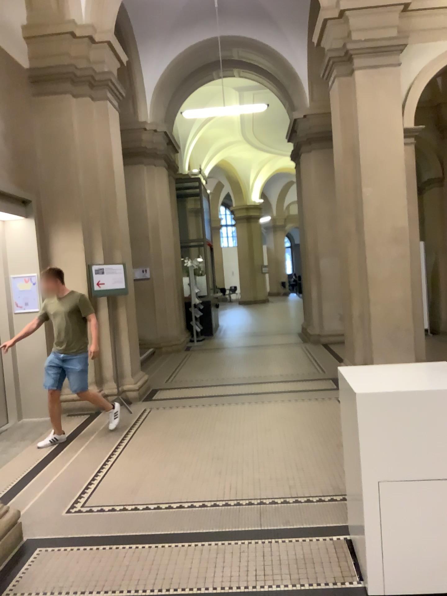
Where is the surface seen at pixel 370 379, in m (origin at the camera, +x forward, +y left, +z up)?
(2.45, -0.72, -0.41)

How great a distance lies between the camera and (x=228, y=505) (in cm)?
338

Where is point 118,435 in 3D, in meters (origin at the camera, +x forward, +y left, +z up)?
(4.98, 1.06, -1.39)

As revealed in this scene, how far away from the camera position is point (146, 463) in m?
4.23

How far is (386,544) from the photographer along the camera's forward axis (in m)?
2.32

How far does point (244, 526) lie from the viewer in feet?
10.1

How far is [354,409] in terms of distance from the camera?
2.35 meters

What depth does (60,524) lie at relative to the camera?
3.29 metres

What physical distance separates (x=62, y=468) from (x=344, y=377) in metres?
2.80

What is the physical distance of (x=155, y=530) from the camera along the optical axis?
10.2 ft

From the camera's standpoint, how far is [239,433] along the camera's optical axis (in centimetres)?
481

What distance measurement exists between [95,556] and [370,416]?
181cm

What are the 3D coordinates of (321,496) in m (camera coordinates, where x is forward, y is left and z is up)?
(3.39, -0.66, -1.36)

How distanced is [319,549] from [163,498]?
4.09 ft

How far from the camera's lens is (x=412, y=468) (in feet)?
7.53
